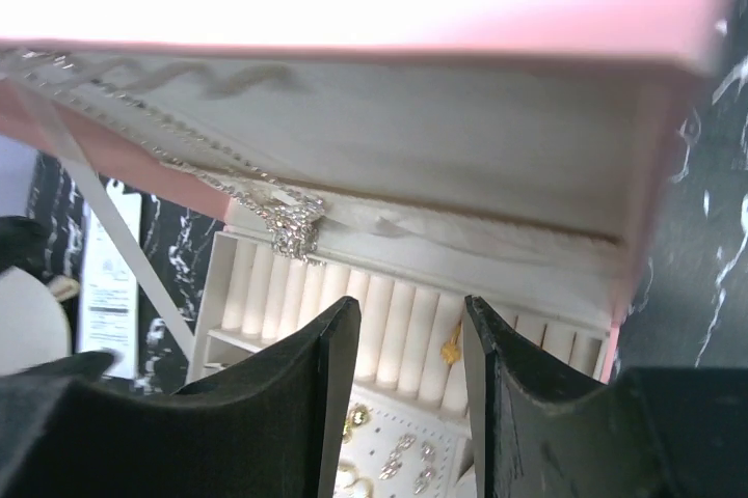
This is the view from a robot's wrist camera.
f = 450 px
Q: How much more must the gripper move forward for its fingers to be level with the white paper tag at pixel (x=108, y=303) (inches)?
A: About 6.2 inches
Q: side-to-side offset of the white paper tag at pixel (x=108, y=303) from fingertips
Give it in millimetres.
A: Left: 296 millimetres
